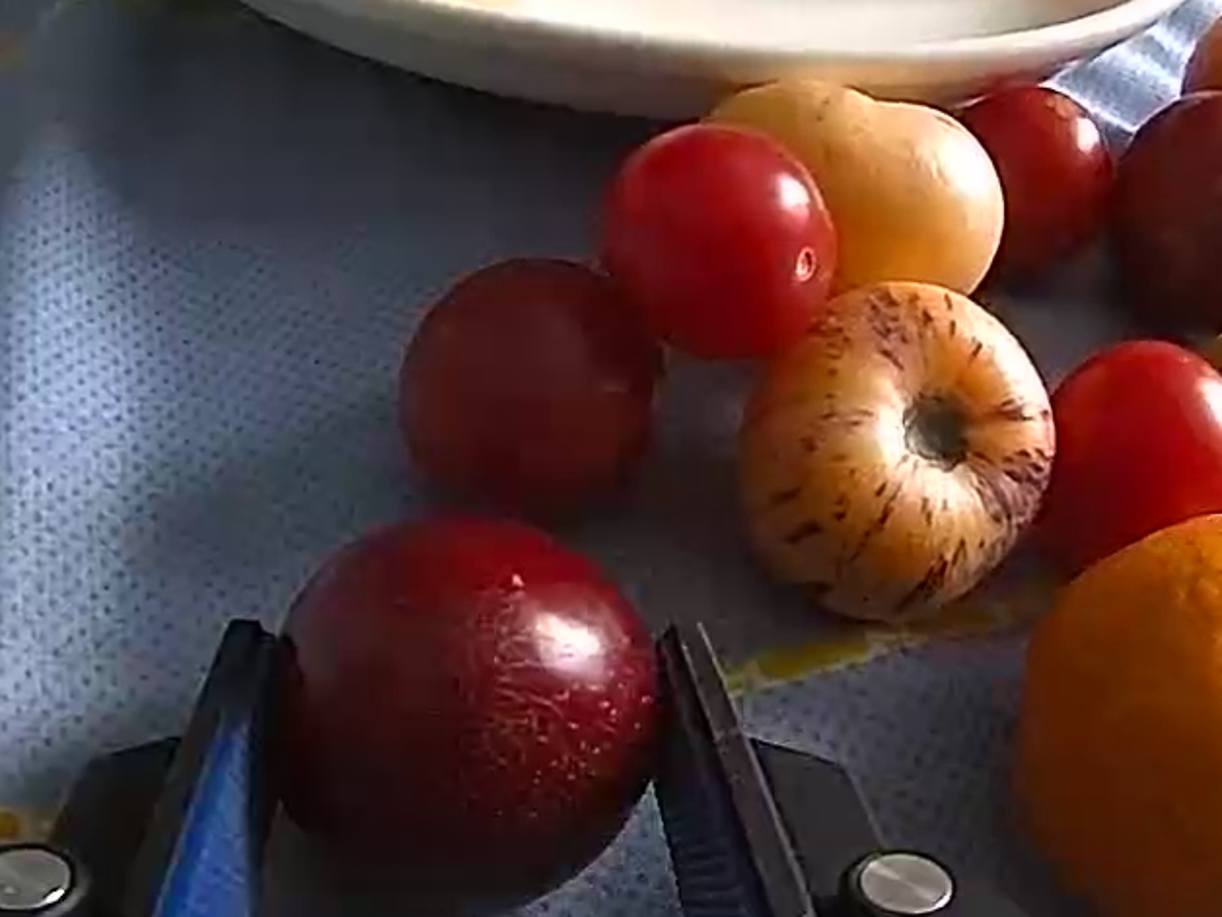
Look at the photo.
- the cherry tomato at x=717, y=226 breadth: 2.4 cm
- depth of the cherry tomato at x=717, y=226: 12.4 cm
